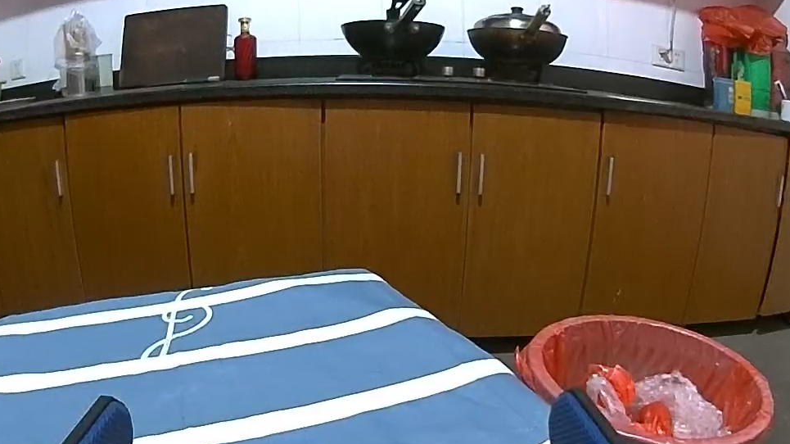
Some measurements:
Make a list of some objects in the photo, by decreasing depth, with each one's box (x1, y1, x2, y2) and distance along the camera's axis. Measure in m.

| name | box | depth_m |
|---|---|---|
| dark cutting board | [115, 4, 228, 88] | 1.669 |
| red bottle | [233, 17, 257, 79] | 1.655 |
| yellow bottle | [734, 79, 752, 116] | 1.413 |
| black wok | [468, 5, 567, 77] | 1.327 |
| red plastic bag | [634, 401, 675, 437] | 0.427 |

